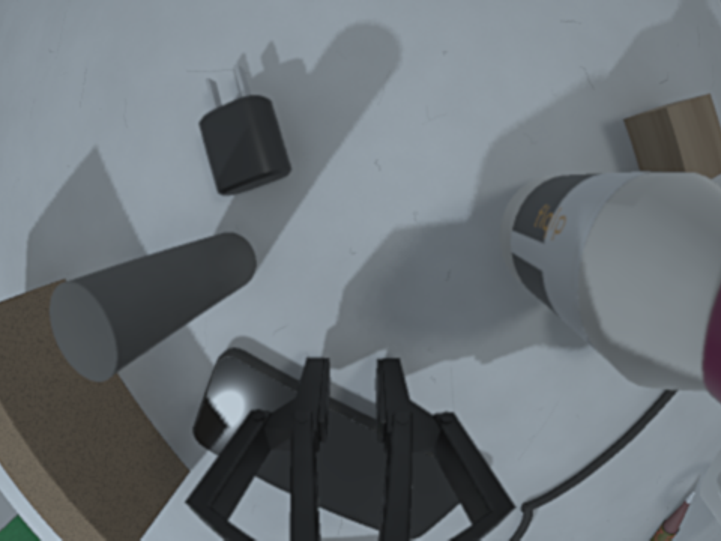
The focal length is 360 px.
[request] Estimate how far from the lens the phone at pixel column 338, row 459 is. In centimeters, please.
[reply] 15.2 centimeters
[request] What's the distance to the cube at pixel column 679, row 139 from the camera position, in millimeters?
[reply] 85 millimeters
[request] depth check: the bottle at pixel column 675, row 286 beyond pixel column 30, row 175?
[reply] Nope
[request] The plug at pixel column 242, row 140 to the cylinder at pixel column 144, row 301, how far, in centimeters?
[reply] 6.4 centimeters
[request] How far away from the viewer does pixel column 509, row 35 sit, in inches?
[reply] 4.4 inches
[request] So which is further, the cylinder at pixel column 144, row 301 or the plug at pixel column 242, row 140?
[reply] The plug
